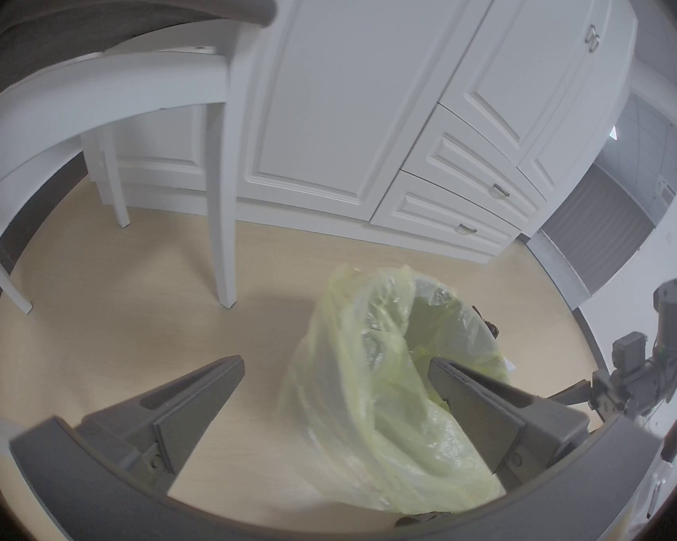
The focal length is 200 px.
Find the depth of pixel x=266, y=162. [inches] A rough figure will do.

16

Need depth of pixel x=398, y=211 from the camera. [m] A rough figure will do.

0.58

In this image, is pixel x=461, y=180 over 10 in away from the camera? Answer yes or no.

Yes.

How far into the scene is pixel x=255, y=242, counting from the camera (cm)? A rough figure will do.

50

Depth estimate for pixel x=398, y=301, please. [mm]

210

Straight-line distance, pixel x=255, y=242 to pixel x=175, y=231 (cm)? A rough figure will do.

21

